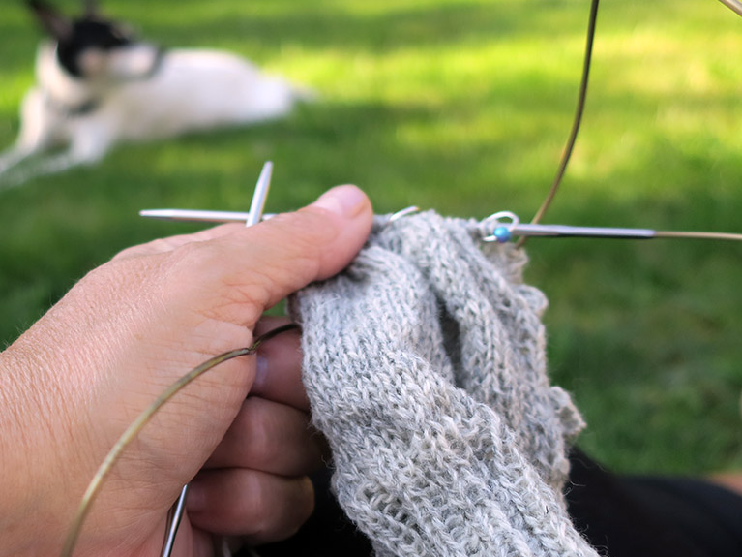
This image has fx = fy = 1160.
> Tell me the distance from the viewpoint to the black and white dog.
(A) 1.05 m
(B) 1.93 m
B
